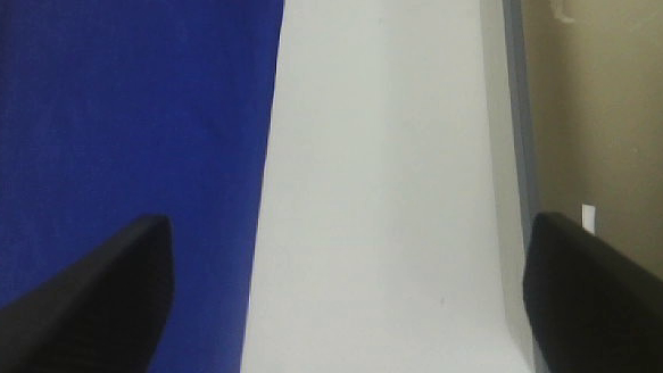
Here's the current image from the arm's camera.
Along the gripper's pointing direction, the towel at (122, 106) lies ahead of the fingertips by 14.6in.
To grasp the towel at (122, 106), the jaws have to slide left.
